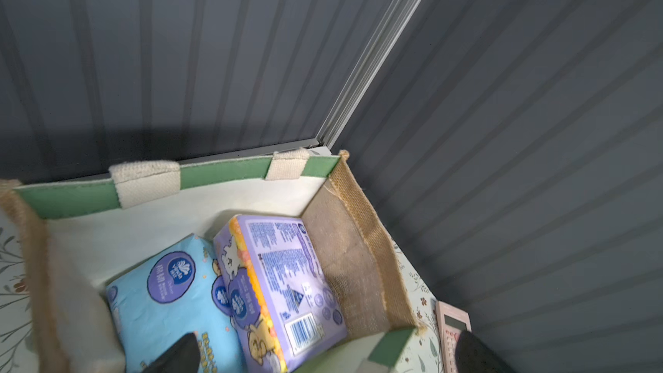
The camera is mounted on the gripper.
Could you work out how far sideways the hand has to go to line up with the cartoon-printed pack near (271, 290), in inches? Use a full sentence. Measured left/right from the fingertips, the cartoon-printed pack near (271, 290) sits 1.9 in left.
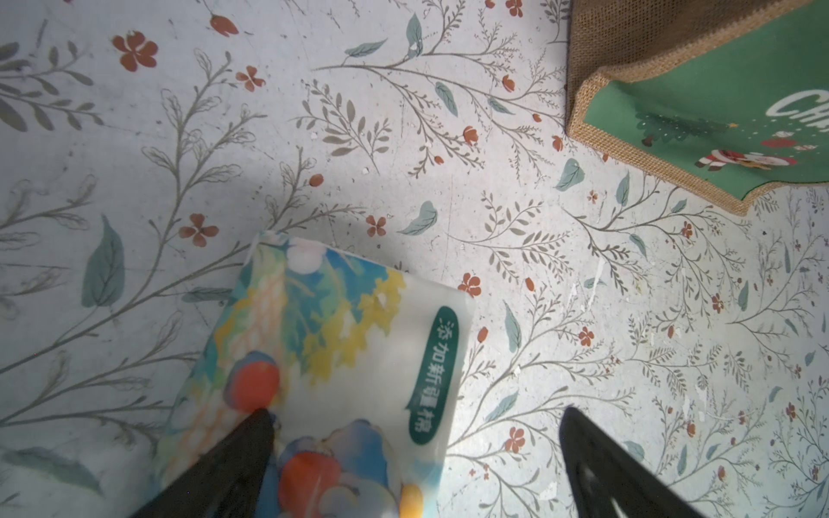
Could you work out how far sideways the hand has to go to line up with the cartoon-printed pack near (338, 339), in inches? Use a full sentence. Measured left/right from the fingertips, the cartoon-printed pack near (338, 339) sits 1.0 in left.
